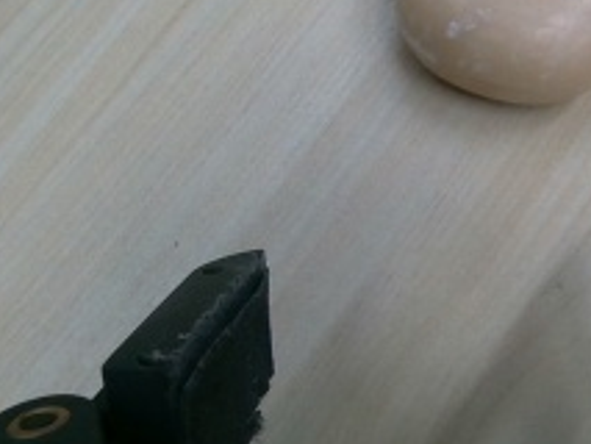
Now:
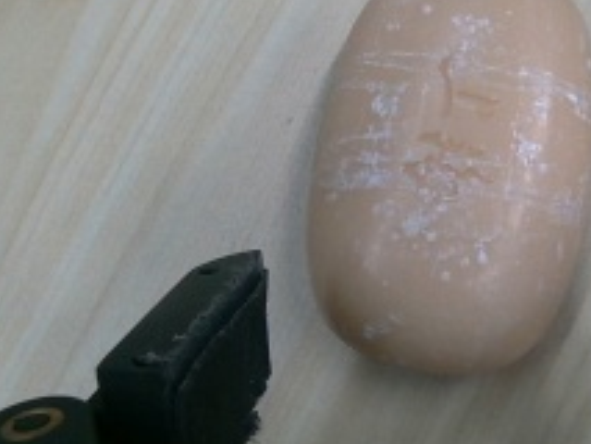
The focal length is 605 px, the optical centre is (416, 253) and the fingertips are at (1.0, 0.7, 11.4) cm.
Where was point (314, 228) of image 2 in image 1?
out of view
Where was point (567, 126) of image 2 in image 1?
out of view
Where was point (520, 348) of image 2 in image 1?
out of view
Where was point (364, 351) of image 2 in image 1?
[443, 57]
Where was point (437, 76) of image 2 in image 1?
out of view
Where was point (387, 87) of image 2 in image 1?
out of view
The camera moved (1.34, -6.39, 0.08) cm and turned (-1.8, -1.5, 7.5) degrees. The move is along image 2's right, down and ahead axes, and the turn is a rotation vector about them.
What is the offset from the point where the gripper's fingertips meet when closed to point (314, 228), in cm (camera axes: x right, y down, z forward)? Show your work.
In image 1: out of view, so can't triangulate
Depth by eye ≈ 12.2 cm
Right of the camera = (x - centre x) * depth / focal length = (314 - 416) * 12.2 / 605 = -2.1 cm
Down from the camera = (y - centre y) * depth / focal length = (228 - 253) * 12.2 / 605 = -0.5 cm
Offset = (right, down, depth) - fingertips = (-2.1, -0.5, 12.2) - (1.0, 0.7, 11.4) = (-3.1, -1.2, 0.8) cm
Is that point where the fingertips would close? maybe
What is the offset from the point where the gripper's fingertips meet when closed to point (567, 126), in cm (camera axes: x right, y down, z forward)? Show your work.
In image 1: out of view, so can't triangulate
Depth by eye ≈ 12.0 cm
Right of the camera = (x - centre x) * depth / focal length = (567 - 416) * 12.0 / 605 = 3.0 cm
Down from the camera = (y - centre y) * depth / focal length = (126 - 253) * 12.0 / 605 = -2.5 cm
Offset = (right, down, depth) - fingertips = (3.0, -2.5, 12.0) - (1.0, 0.7, 11.4) = (2.0, -3.2, 0.6) cm
Is that point where the fingertips would close? no
